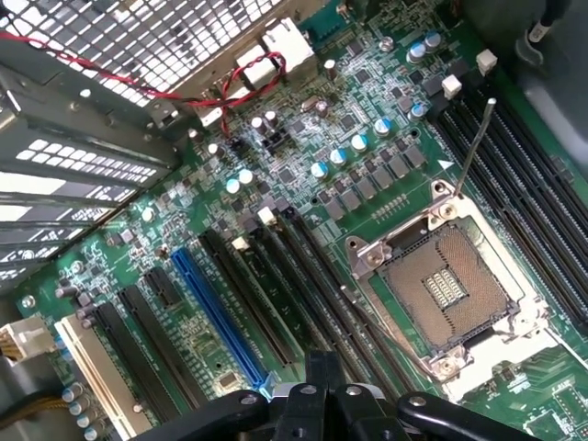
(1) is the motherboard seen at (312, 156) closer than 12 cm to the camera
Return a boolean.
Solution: False
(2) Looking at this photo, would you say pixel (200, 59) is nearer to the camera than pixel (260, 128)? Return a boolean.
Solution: True
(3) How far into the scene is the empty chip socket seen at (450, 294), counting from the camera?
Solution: 19.8 cm.
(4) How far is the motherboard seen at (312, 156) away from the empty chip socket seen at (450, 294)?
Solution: 10.9 cm.
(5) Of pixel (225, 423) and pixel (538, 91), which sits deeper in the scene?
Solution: Pixel (538, 91).
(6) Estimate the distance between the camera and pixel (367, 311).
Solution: 20.4 cm.
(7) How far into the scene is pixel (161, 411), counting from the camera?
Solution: 21.1 cm.
